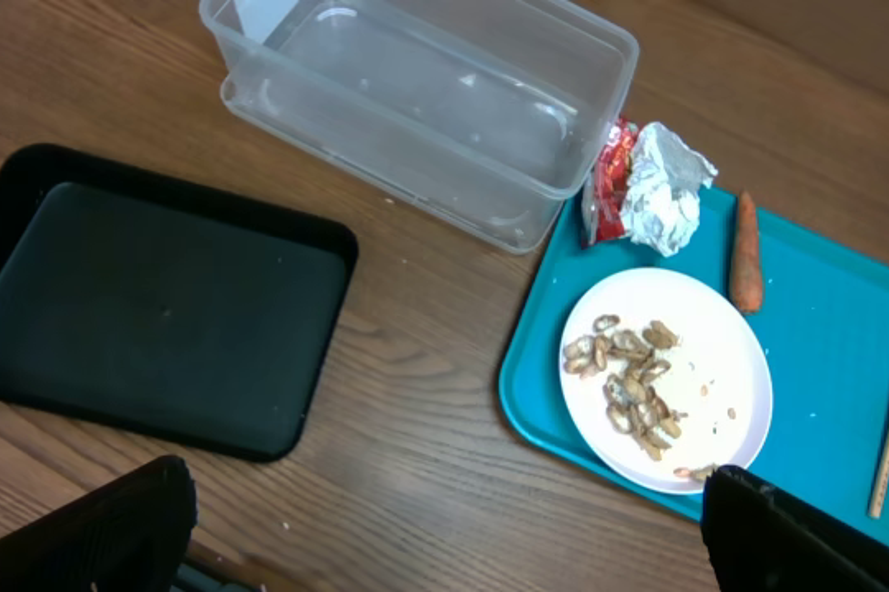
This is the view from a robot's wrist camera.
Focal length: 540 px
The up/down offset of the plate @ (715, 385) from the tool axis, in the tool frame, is 19.3 cm down.
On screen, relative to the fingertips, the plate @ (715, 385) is higher.
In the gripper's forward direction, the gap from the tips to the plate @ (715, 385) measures 30.1 cm.
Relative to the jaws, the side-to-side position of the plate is 22.4 cm to the right.
